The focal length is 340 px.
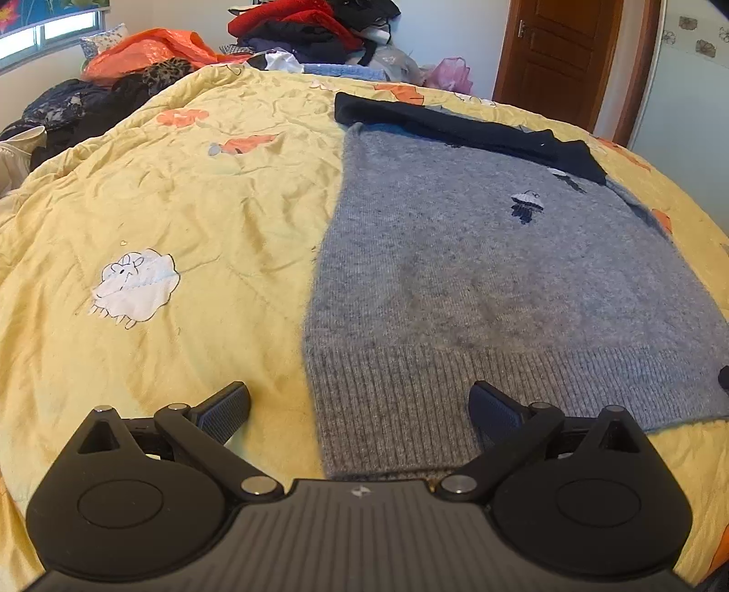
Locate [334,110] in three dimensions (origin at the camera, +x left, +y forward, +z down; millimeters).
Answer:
(36, 433, -275)

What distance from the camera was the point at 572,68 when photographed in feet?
5.588

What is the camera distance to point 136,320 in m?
0.163

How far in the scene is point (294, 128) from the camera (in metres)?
0.384

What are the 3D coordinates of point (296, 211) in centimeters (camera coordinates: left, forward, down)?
(4.7, 24.6, -6.8)

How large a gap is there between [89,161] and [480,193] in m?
0.446

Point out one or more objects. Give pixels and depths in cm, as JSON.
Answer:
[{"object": "yellow quilt", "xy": [182, 218], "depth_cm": 23.2}, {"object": "orange bag", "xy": [146, 49], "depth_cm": 59.4}, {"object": "grey knitted sweater", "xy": [492, 273], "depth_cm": 21.2}]

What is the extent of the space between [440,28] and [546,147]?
2.135 meters

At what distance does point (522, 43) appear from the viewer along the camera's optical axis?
1.669 m

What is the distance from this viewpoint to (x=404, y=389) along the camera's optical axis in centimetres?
14.9

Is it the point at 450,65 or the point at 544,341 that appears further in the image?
the point at 450,65

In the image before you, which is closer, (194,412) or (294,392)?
(194,412)

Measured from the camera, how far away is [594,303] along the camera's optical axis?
0.199m

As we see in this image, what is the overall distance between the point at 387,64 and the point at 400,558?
2040 mm

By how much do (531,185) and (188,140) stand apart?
41.0cm

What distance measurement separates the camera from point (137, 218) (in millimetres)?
230

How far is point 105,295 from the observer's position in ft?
0.570

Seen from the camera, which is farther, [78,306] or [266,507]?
[78,306]
